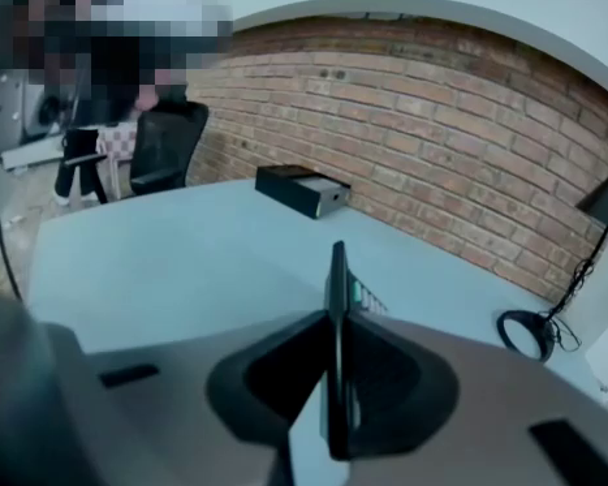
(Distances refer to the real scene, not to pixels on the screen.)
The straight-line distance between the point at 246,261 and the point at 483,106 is 67.8 cm.
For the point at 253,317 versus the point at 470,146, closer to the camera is the point at 253,317.
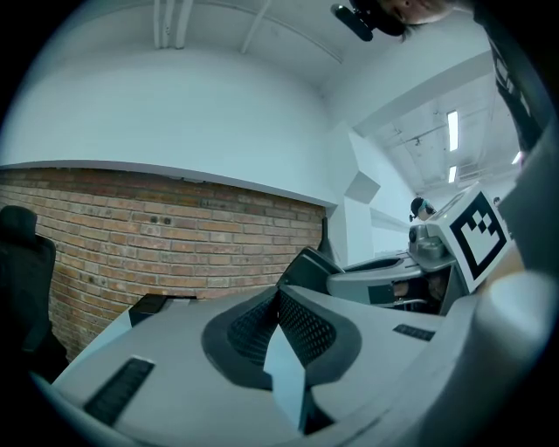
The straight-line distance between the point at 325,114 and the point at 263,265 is 157.2 cm.
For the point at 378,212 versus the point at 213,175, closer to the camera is the point at 213,175.
